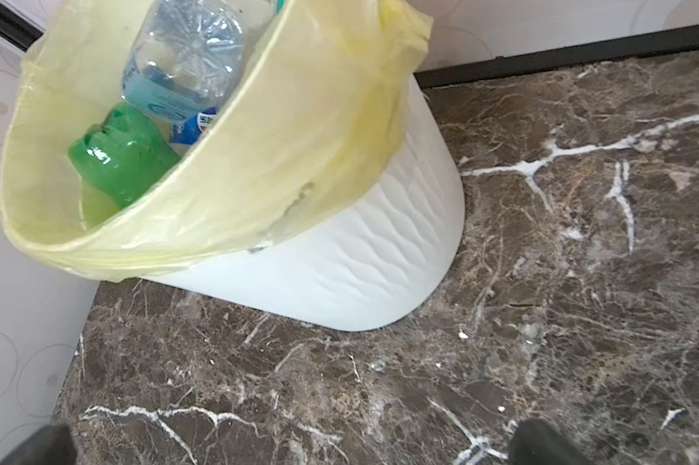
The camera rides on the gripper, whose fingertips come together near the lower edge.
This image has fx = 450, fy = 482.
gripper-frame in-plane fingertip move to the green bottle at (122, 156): 11 cm to the left, 4 cm down
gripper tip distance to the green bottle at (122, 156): 26 cm
